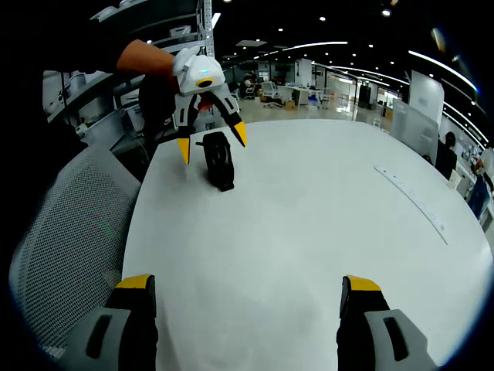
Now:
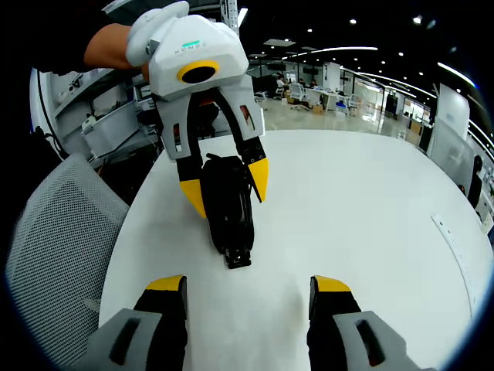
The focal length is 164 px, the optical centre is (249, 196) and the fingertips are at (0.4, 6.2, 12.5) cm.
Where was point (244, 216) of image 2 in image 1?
[227, 161]
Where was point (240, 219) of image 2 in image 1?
[224, 161]
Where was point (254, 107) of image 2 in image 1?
[232, 99]
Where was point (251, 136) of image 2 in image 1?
[232, 111]
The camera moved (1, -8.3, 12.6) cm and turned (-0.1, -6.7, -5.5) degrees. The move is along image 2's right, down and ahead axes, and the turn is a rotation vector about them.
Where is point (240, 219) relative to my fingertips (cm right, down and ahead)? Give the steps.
Match in image 1: (224, 161)
Lens distortion: small
Corrected for the turn = (224, 161) rotated by (0.1, 6.7, 5.5) degrees = (247, 160)
Disparity in y = 160 - 219 = -59 px
Pixels from centre = 160 - 196 = -36 px
Depth = (focal length * move down - pixels from centre * move ahead) / disparity = (164 * (-8.3) - (-36) * 12.6) / (-59) = (-1361.2 - (-453.6)) / (-59) = -907.6 / (-59) = 15.4 cm
Right of the camera = (x - centre x) * depth / focal length = (240 - 249) * 15.4 / 164 = -0.8 cm
Down from the camera = (y - centre y) * depth / focal length = (219 - 196) * 15.4 / 164 = 2.2 cm
From the fingertips = (right, down, depth) - fingertips = (-0.8, 2.2, 15.4) - (0.4, 6.2, 12.5) = (-1.2, -4.0, 2.9) cm
Between the fingers? no
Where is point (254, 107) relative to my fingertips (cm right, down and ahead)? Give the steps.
Match in image 1: (232, 99)
Lens distortion: too large to triangulate
Depth by eye ~ 13.4 cm
Right of the camera ~ 0.4 cm
Down from the camera ~ -8.1 cm
From the fingertips = (right, down, depth) - fingertips = (0.4, -8.1, 13.4) - (0.4, 6.2, 12.5) = (0.0, -14.3, 0.9) cm
Between the fingers? no
